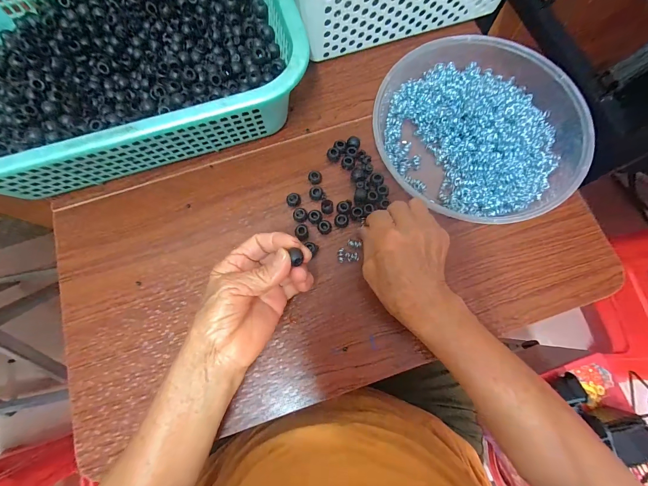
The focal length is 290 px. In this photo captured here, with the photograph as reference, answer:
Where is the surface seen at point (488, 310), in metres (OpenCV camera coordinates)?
(0.169, 0.070, 0.302)

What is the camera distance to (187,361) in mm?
220

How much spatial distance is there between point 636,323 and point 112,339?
38.73 inches

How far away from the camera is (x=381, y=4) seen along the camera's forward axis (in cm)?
32.8

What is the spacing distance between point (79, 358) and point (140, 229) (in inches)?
5.60

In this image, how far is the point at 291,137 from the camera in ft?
1.166

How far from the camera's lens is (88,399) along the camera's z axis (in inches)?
11.23

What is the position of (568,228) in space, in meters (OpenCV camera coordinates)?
(0.270, -0.017, 0.324)

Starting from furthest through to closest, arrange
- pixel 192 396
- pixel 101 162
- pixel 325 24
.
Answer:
pixel 325 24 > pixel 101 162 > pixel 192 396

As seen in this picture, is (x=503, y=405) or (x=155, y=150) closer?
(x=503, y=405)

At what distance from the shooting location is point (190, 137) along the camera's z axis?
302 millimetres

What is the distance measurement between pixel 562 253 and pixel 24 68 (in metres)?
0.614

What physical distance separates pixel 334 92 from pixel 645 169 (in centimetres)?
103.7

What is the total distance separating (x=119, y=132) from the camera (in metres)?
0.246

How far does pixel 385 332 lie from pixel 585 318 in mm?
820

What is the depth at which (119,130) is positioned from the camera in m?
0.245

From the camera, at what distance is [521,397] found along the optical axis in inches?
9.13

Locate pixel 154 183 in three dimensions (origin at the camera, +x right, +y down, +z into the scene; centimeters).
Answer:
(-19.2, -6.8, 33.3)

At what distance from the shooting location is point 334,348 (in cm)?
29.6

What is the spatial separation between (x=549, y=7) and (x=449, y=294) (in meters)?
0.480

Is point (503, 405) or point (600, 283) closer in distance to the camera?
point (503, 405)

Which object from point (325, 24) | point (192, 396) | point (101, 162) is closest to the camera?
point (192, 396)

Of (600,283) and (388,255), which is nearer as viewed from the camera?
(388,255)
